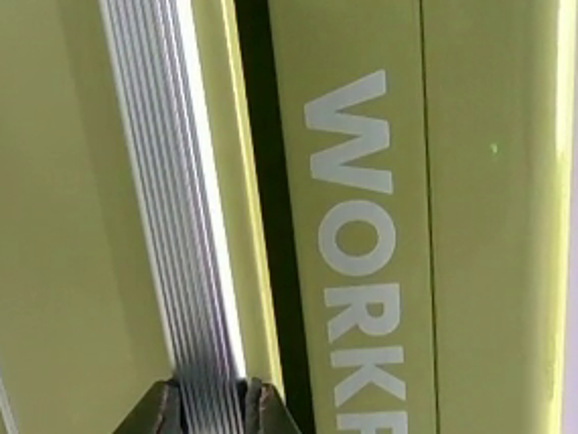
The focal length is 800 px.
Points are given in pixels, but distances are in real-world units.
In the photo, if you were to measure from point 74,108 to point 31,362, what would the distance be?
0.054 m

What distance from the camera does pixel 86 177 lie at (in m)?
0.140

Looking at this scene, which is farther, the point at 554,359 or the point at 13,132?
the point at 554,359

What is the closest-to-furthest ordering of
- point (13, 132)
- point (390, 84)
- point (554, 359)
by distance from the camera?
point (13, 132), point (390, 84), point (554, 359)

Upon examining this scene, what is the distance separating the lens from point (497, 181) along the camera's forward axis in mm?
171

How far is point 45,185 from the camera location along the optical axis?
14.2 cm

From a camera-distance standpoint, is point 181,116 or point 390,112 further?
point 390,112

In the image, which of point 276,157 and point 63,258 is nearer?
point 63,258

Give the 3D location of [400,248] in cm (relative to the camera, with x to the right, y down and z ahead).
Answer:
(2.4, 0.7, 17.7)

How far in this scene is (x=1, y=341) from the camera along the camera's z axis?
0.514 ft

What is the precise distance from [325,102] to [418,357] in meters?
0.063

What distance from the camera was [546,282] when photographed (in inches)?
7.06

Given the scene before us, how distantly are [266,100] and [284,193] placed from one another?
20 mm

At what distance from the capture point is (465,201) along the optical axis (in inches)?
6.80

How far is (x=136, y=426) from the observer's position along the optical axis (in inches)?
4.50

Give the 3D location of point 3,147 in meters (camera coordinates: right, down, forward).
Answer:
(-0.052, -0.013, 0.143)

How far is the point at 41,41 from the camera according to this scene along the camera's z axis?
0.443 feet

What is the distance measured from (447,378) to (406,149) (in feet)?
0.185

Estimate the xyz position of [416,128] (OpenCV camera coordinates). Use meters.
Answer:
(0.026, -0.018, 0.168)

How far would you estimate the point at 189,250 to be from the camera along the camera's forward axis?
12.7 centimetres

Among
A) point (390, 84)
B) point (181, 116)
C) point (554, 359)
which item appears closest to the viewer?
point (181, 116)

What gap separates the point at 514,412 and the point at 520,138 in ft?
0.218
